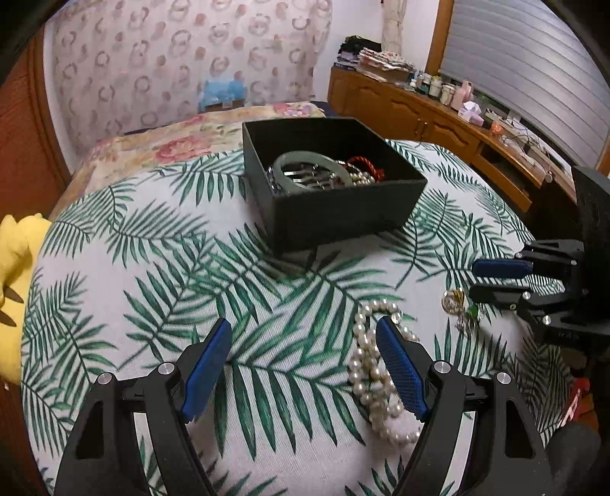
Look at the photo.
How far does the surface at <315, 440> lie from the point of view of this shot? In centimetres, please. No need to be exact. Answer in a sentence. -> As far as I can tell, the surface at <315, 440> is 10 centimeters from the camera.
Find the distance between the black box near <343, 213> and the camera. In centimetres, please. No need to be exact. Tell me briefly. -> The depth of the black box near <343, 213> is 16 centimeters.
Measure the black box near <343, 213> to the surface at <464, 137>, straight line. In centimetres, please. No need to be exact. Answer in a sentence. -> The surface at <464, 137> lies at a distance from the black box near <343, 213> of about 128 centimeters.
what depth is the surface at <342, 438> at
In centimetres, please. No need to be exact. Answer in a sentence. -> The image puts the surface at <342, 438> at a depth of 10 centimeters.
